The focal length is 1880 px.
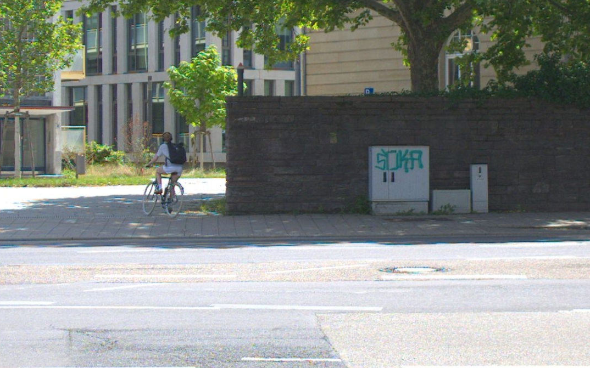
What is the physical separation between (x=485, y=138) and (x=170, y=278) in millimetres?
18803

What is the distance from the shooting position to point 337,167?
123 feet

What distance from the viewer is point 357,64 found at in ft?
201

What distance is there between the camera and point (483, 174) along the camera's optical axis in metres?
37.8

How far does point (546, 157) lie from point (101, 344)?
81.3 ft

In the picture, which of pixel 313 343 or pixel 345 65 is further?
pixel 345 65

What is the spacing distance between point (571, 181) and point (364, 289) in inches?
796

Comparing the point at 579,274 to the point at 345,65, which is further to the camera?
the point at 345,65

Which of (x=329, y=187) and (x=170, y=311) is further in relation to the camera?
(x=329, y=187)

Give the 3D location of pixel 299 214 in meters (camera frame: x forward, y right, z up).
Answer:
(37.08, 0.10, -0.61)

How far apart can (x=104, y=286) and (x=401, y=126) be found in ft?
62.6

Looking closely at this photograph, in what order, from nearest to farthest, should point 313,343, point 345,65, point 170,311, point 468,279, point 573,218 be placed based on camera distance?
point 313,343 → point 170,311 → point 468,279 → point 573,218 → point 345,65

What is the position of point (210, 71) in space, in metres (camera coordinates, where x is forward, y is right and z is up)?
(79.57, -3.58, 4.75)

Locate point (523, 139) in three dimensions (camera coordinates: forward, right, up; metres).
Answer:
(37.85, 4.55, 0.89)

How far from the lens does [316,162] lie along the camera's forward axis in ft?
122

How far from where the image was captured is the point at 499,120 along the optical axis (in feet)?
124

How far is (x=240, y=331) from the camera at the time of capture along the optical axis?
1499 cm

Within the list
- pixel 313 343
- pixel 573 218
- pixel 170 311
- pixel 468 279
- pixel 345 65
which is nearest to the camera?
pixel 313 343

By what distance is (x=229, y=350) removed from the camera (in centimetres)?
1376

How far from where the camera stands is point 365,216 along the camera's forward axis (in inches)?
1437

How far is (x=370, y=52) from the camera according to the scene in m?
60.6

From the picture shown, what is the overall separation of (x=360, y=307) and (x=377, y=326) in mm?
1745

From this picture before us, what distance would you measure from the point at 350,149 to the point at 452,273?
55.5ft
